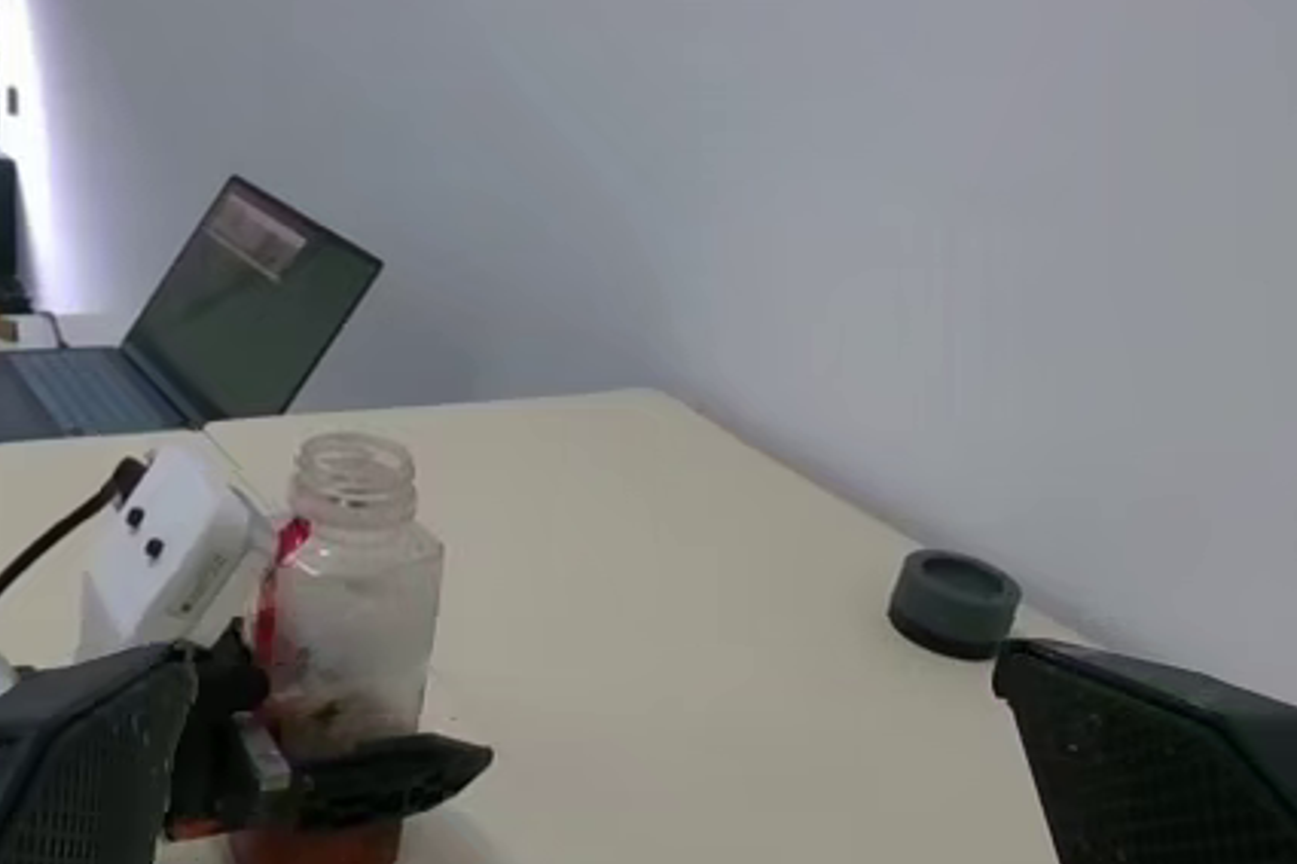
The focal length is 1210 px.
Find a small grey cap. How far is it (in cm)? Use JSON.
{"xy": [956, 606], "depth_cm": 60.4}
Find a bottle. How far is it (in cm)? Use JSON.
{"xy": [346, 627], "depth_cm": 35.6}
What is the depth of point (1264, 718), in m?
0.076
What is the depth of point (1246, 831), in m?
0.071
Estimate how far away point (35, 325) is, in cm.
129.3
